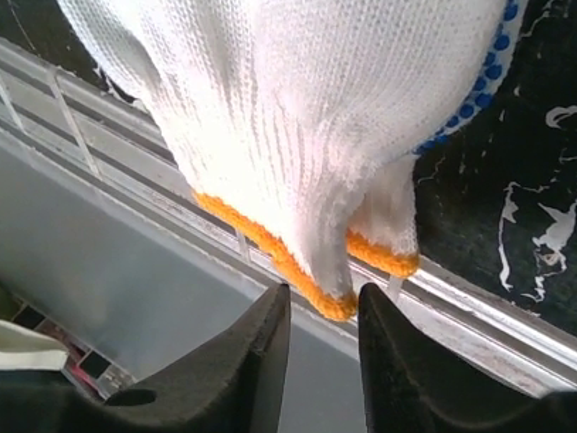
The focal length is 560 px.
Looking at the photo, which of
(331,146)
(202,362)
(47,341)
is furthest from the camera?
(47,341)

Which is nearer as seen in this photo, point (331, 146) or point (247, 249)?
point (331, 146)

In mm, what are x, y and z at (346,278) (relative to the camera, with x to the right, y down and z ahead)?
(16, 17, 151)

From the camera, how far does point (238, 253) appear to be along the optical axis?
25.3 centimetres

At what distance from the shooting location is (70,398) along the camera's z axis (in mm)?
36

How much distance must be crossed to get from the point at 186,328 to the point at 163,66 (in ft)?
0.90

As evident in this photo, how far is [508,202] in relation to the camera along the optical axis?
136 mm

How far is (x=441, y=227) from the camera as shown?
158mm

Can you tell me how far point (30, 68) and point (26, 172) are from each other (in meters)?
0.12

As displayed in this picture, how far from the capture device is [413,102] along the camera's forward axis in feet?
0.35

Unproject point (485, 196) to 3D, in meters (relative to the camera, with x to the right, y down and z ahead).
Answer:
(0.051, -0.005, 0.139)

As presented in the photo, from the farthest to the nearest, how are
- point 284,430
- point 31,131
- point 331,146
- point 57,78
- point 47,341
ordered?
point 47,341
point 284,430
point 31,131
point 57,78
point 331,146

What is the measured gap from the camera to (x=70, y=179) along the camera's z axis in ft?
1.01

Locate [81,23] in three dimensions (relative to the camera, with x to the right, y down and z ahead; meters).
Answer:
(-0.055, -0.051, 0.152)

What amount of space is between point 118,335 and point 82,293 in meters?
0.07

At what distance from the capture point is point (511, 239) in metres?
0.14

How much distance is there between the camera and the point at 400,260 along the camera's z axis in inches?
6.01

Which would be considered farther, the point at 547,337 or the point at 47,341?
the point at 47,341

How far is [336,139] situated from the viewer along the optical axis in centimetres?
12.5

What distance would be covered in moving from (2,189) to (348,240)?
0.34m

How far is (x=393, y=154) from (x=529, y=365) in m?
0.11

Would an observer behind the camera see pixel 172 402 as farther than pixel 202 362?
No

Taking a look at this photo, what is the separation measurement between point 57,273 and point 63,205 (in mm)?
183
